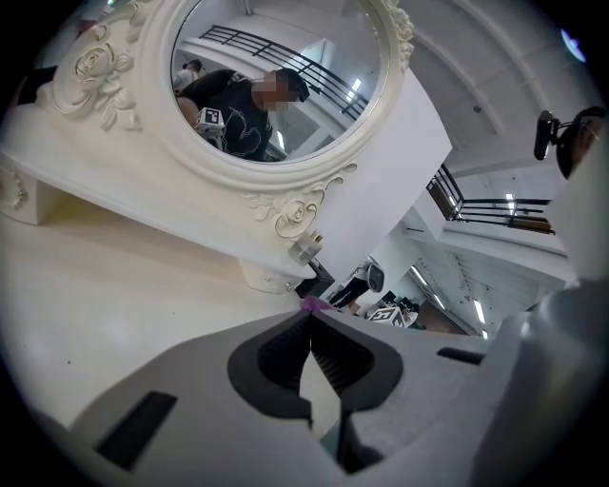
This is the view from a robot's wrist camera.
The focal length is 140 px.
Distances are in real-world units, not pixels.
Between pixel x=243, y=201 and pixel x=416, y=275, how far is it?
Approximately 4882 mm

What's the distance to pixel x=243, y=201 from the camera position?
Approximately 285 mm

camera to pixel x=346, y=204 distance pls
Approximately 460 mm

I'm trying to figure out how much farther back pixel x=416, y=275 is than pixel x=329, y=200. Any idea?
Approximately 3183 mm

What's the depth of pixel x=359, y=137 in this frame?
Approximately 330 mm

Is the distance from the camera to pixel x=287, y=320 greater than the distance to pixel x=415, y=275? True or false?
False

